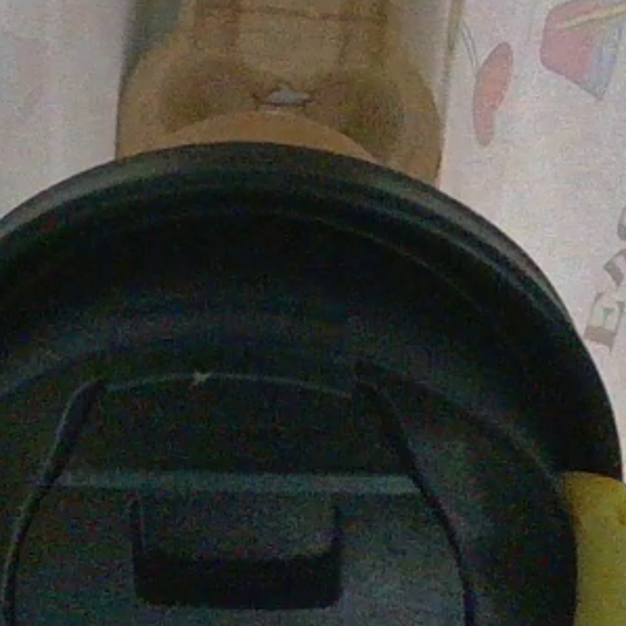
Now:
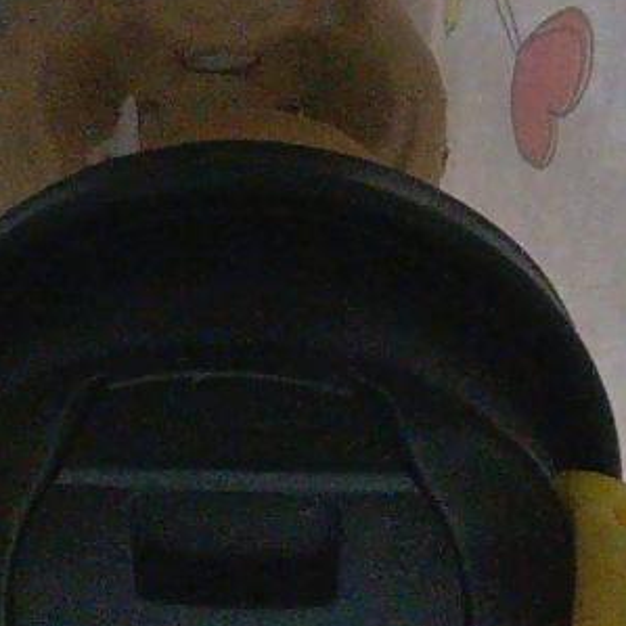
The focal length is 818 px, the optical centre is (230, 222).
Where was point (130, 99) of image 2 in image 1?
[210, 115]
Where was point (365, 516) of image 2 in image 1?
moved
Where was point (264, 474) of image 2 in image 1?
moved
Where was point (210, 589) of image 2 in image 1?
moved
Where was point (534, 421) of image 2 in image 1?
on the gripper
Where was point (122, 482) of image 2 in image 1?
moved
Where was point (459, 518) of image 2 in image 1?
moved
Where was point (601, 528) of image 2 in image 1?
on the gripper
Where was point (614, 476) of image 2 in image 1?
on the gripper
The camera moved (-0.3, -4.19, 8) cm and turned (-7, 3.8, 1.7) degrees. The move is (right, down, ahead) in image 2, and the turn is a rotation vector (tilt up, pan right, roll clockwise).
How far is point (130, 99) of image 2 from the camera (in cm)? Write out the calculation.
Match in image 1: (210, 115)
Lens distortion: small
Corrected for the turn = (210, 115) rotated by (7, -3.8, -1.7) degrees = (150, 12)
Parallax in y = 12 - 99 = -87 px
Pixels from centre = 12 - 222 = -210 px
Depth = (focal length * move down - pixels from centre * move ahead) / parallax = (818 * (-4.19) - (-210) * 8) / (-87) = (-3427.42 - (-1680)) / (-87) = -1747.42 / (-87) = 20.1 cm
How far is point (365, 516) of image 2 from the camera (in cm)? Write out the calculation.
Match in image 1: it moved, so can't triangulate
Depth by eye: about 7.4 cm
